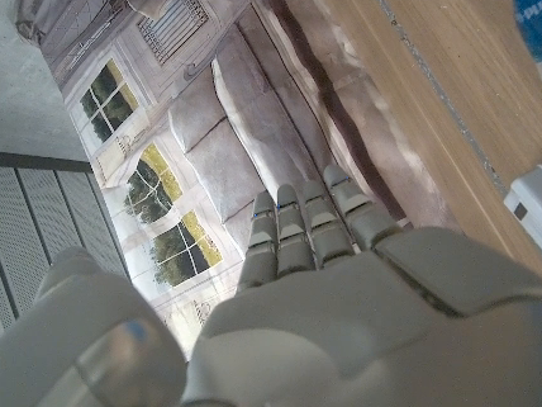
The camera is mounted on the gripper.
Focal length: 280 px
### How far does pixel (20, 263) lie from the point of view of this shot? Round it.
48 inches

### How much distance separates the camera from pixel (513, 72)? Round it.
8 inches

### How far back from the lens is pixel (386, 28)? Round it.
16 inches

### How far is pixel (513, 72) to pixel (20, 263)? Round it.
66 inches

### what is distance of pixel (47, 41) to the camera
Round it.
39 inches

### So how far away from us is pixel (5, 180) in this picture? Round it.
53 inches

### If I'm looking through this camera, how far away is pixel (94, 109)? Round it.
35 inches

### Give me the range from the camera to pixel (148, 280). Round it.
32 inches

